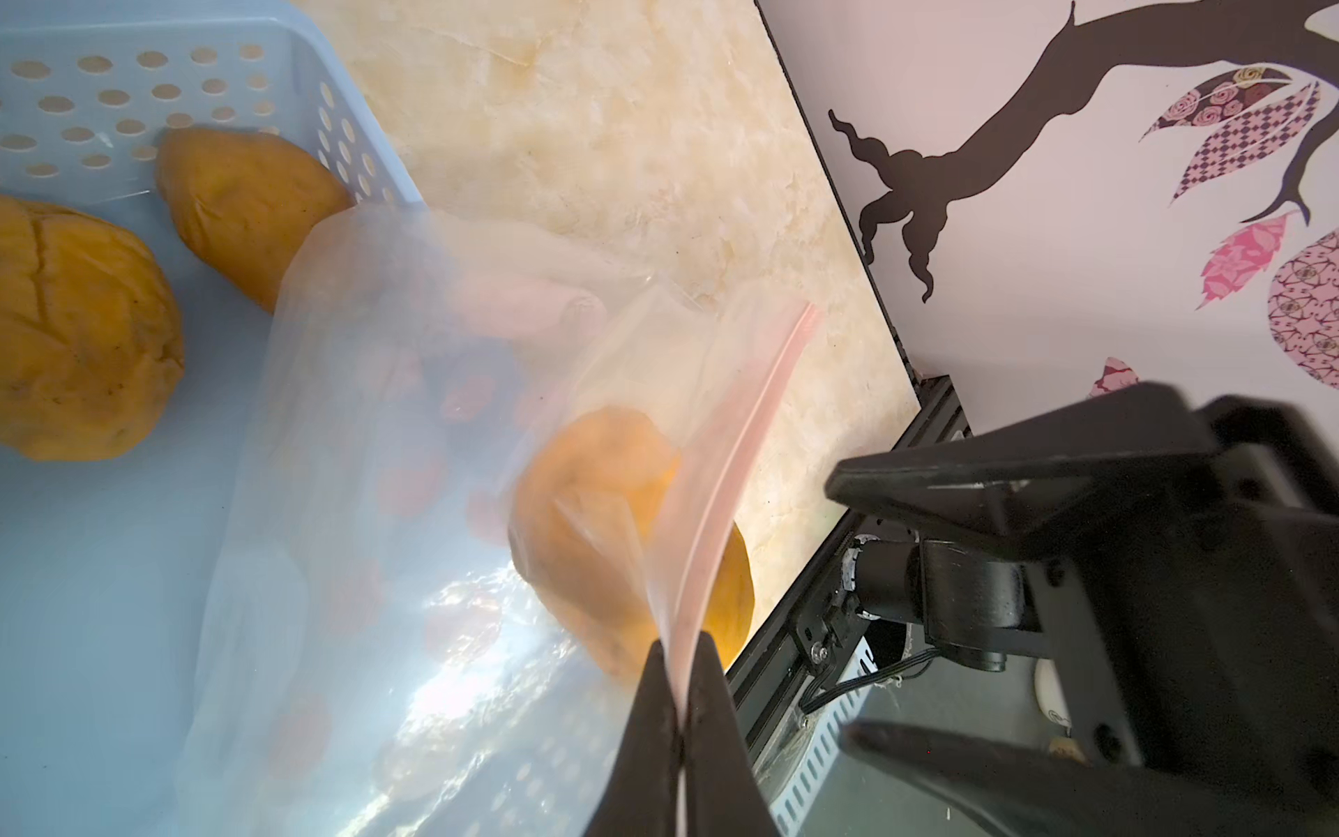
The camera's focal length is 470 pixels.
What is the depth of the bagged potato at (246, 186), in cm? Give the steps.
Real size ≈ 5.8 cm
Edges: (196, 254), (282, 139)
Size in the image = √((282 − 196)² + (254 − 139)²) = 144 px
Distance from the camera = focal length × real size ÷ size in the image = 470 × 5.8 ÷ 144 = 18.9 cm
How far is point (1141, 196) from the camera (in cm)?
42.3
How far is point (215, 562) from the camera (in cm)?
20.0
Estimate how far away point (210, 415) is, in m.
0.206
